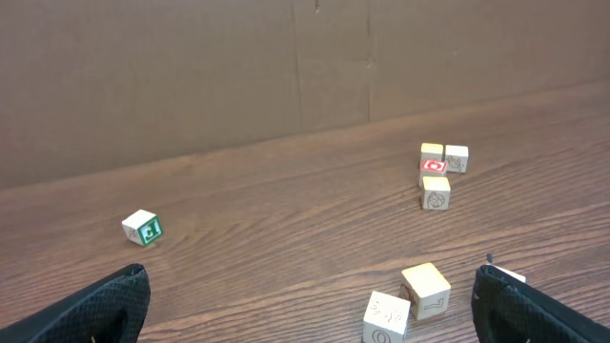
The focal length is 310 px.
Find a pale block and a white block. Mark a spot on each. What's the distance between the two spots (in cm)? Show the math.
Pale block: pixel (456, 151), depth ≈ 44.9 cm
White block: pixel (424, 287), depth ≈ 25.5 cm
Difference across the image ≈ 17.3 cm
Depth difference = 44.9 − 25.5 = 19.4 cm
Total distance = √(difference across the image² + depth difference²) = √(17.3² + 19.4²) = 26.0 cm
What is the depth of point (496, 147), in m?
0.512
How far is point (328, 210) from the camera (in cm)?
40.5
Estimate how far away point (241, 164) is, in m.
0.544
